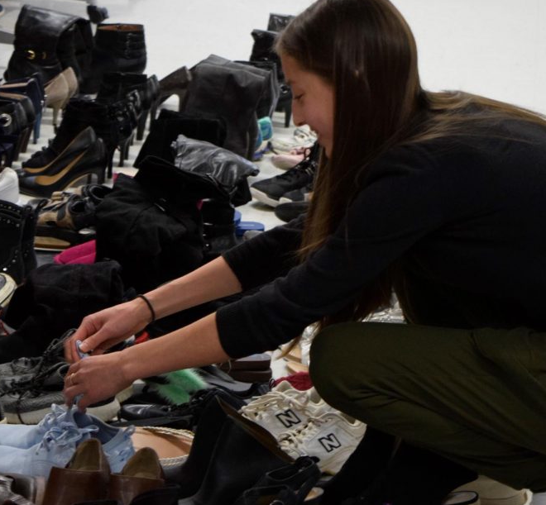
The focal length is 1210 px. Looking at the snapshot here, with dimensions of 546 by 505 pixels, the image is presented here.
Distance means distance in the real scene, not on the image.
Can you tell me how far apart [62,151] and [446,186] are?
2.27 meters

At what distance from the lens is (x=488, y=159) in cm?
189

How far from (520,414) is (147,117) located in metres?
3.18

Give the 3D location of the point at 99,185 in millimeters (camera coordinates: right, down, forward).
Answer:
(-500, -193, 3486)

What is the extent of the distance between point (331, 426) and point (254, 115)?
235 cm

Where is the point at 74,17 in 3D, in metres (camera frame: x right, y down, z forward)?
(-0.79, -0.93, 4.82)

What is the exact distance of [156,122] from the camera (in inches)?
151

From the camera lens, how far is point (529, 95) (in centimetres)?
615

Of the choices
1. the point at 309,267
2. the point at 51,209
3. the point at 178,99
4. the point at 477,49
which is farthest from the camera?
the point at 477,49

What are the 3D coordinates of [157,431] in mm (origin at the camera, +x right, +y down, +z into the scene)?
(-221, 344, 2306)

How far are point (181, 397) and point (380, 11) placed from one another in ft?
3.26

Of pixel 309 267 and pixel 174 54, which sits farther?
pixel 174 54

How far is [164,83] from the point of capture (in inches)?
180

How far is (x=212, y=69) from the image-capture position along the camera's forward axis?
4.45 meters

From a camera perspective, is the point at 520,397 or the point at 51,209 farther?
the point at 51,209

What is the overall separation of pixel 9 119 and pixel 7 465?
205 cm

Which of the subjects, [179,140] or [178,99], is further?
[178,99]

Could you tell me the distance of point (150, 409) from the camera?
8.00ft

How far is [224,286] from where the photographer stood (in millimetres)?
2304

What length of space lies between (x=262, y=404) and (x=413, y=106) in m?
0.70

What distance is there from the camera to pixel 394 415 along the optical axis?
2.05 meters

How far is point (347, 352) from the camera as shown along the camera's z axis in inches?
80.8

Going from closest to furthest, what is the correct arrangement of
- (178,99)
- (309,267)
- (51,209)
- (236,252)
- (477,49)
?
1. (309,267)
2. (236,252)
3. (51,209)
4. (178,99)
5. (477,49)
